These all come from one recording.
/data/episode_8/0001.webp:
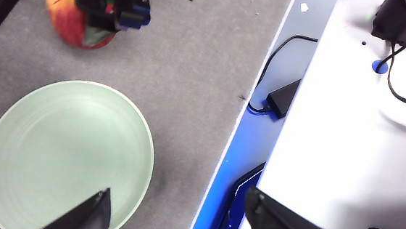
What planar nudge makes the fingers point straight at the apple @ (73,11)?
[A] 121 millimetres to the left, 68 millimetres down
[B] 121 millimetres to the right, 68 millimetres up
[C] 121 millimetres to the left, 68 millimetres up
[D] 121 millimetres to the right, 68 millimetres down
[C] 121 millimetres to the left, 68 millimetres up
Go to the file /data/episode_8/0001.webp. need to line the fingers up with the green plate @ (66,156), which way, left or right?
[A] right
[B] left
[B] left
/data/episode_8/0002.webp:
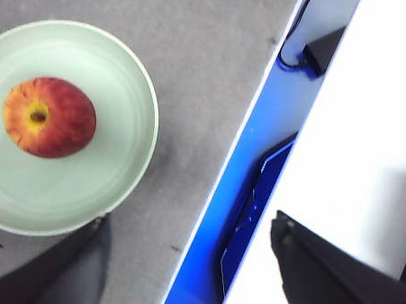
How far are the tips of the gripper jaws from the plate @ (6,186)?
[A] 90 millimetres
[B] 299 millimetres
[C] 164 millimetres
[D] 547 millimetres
[B] 299 millimetres
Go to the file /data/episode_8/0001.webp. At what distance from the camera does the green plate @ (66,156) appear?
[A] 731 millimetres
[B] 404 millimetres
[B] 404 millimetres
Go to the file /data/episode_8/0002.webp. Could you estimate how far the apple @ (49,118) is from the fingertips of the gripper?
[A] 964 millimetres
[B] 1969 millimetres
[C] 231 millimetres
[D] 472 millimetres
[C] 231 millimetres
